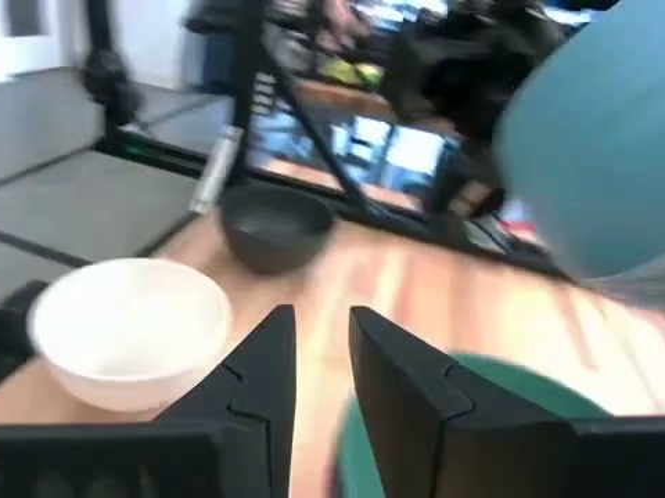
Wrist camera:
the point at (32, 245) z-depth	1.797 m
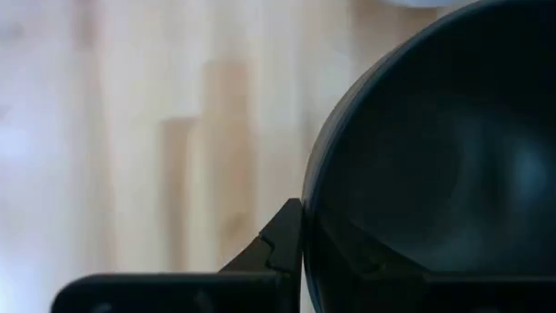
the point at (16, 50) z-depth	0.260 m
